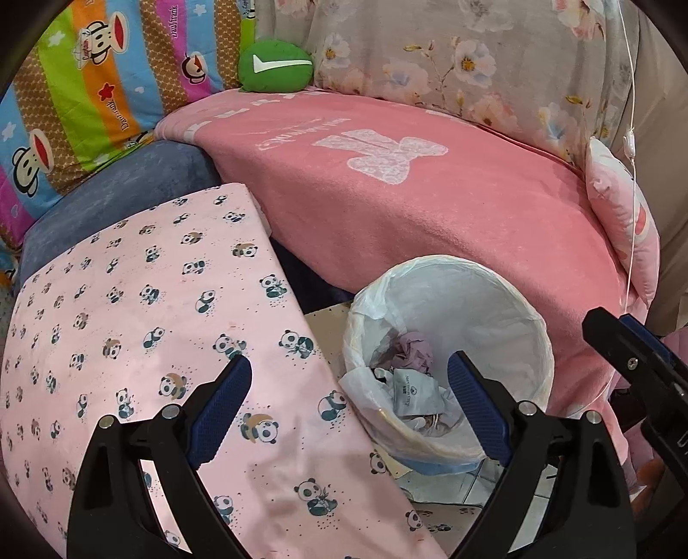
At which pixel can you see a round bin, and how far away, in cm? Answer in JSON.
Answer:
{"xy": [508, 293], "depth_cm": 30.7}

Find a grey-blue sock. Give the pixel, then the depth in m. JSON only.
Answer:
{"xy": [409, 394], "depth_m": 0.361}

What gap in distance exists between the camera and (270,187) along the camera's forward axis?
505 millimetres

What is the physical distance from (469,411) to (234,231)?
1.215 feet

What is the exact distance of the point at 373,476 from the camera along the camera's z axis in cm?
17.6

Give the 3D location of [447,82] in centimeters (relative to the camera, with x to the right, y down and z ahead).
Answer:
(33.8, -69.2, 68.2)

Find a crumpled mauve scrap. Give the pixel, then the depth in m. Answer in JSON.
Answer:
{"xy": [415, 348], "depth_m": 0.389}

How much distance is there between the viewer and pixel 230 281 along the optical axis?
299 mm

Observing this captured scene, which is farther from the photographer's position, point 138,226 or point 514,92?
point 514,92

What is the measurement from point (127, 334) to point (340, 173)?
393 millimetres

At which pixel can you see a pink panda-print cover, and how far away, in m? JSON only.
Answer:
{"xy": [129, 323], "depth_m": 0.241}

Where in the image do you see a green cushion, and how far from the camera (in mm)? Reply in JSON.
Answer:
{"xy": [275, 65], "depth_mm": 838}

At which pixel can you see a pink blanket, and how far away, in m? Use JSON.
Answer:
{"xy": [409, 194], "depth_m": 0.379}

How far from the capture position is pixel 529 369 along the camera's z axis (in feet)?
0.871

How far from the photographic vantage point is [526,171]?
1.683ft

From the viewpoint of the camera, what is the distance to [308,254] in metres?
0.545

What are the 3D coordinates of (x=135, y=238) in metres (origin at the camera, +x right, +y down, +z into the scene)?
(-0.367, -0.073, 0.338)

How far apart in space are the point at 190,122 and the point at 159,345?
79.1 centimetres

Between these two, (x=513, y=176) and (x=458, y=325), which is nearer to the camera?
(x=458, y=325)

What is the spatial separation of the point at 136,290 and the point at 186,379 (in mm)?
165

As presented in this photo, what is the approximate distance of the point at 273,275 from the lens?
1.017ft

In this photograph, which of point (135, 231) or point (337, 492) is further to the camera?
point (135, 231)

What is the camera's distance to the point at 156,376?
0.208m
